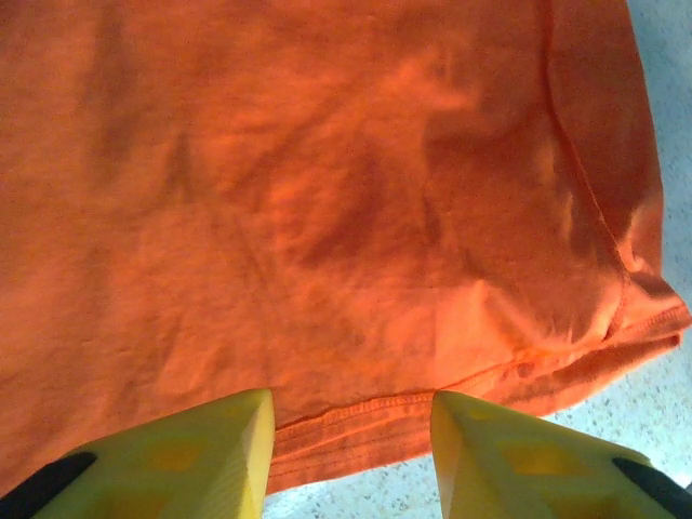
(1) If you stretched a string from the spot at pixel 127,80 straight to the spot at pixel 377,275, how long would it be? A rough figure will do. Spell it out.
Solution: Seventeen centimetres.
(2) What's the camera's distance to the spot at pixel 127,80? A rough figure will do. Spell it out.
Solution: Twenty-one centimetres.
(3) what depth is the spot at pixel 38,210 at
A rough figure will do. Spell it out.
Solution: Twenty centimetres.
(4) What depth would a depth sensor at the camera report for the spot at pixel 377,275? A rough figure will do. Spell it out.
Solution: Twenty-five centimetres.
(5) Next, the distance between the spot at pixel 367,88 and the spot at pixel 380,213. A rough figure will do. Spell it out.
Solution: Eight centimetres.
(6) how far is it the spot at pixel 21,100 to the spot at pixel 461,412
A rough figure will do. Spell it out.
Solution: Twenty-four centimetres.
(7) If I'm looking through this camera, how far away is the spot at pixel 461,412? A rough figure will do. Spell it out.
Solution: Eight centimetres.
